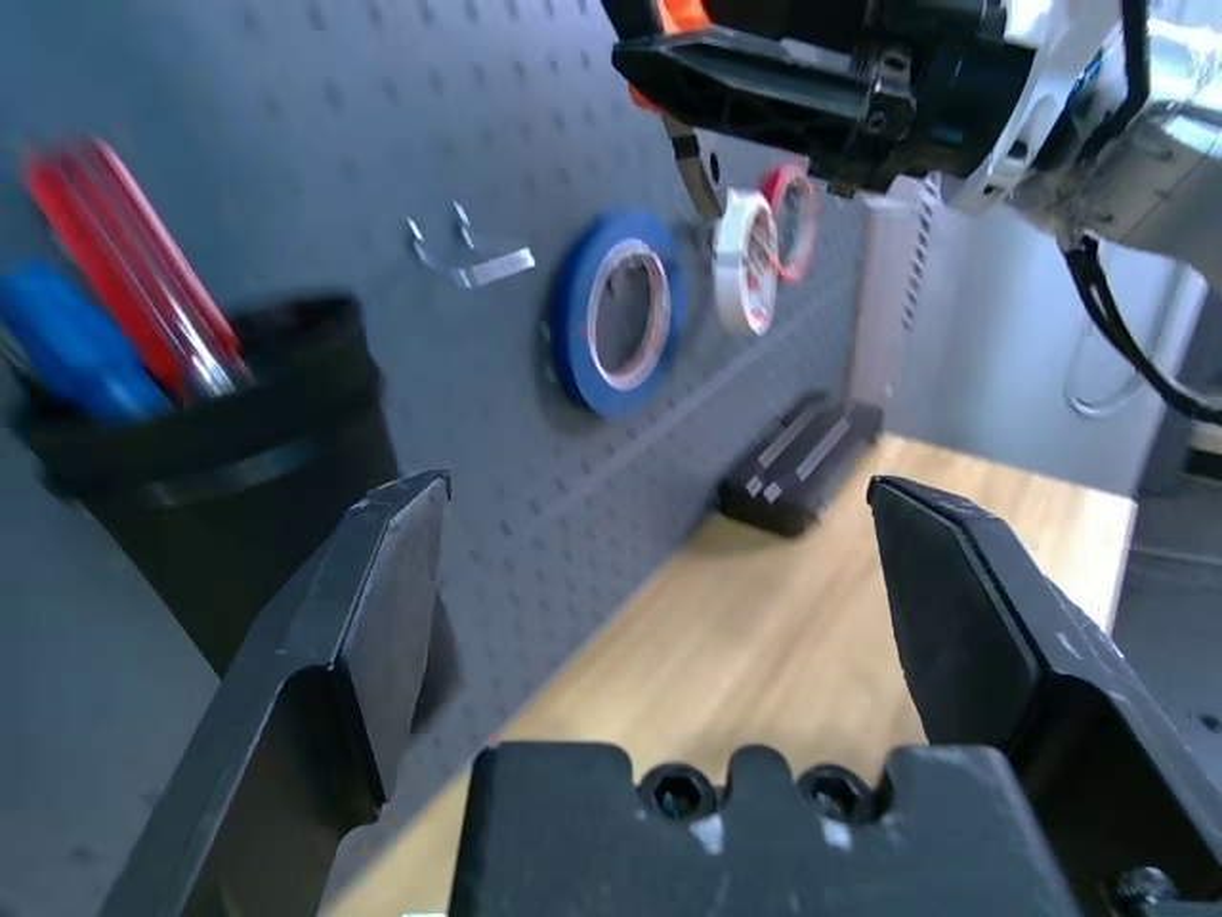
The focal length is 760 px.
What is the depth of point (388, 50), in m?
0.280
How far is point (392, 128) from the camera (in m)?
0.291
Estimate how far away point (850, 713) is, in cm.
46.0
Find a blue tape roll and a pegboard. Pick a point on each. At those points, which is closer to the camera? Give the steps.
Blue tape roll: at (583, 381), depth ≈ 41.4 cm
Pegboard: at (281, 128), depth ≈ 25.6 cm
Depths: 25.6 < 41.4
Closer to the camera: pegboard
